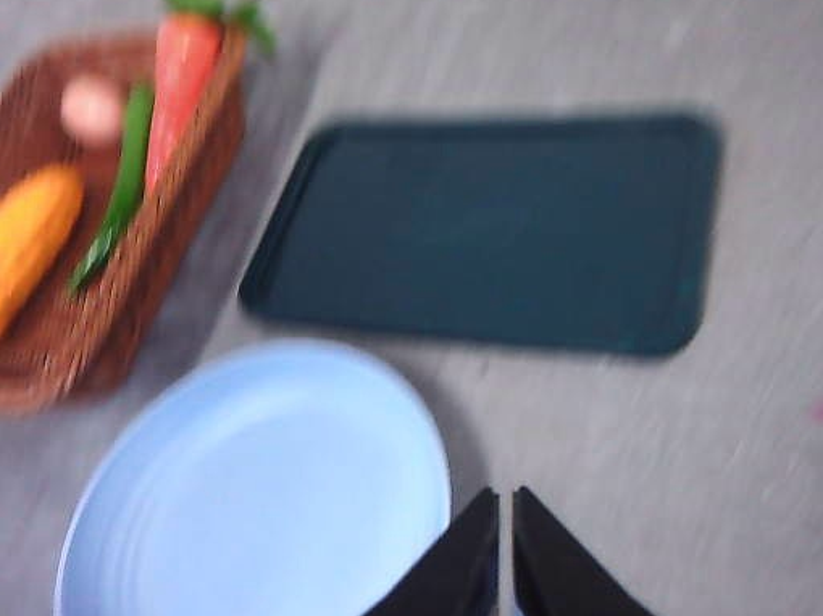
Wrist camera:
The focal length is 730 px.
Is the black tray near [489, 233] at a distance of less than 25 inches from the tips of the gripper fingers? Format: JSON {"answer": true}
